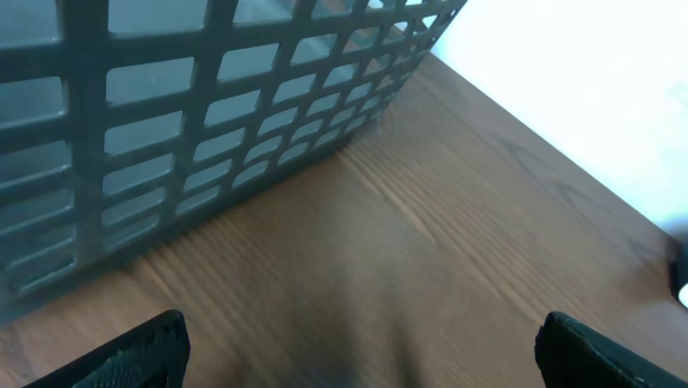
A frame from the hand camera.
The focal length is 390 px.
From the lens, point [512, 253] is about 36.1 cm away.
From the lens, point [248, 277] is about 24.4 cm away.
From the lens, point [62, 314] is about 19.4 cm away.
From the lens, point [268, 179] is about 27.6 cm away.
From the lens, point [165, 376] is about 8.6 cm away.
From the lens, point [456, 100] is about 52.5 cm away.
